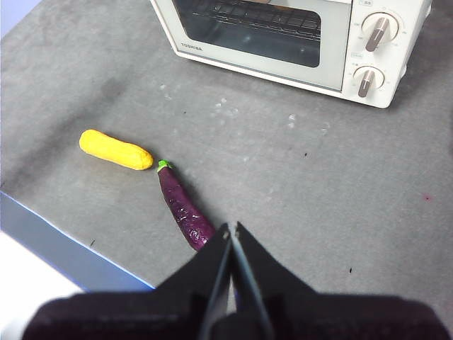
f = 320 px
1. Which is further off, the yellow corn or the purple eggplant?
The yellow corn.
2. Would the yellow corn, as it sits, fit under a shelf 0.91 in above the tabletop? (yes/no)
No.
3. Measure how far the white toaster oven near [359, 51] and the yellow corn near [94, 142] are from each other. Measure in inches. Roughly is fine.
16 in.
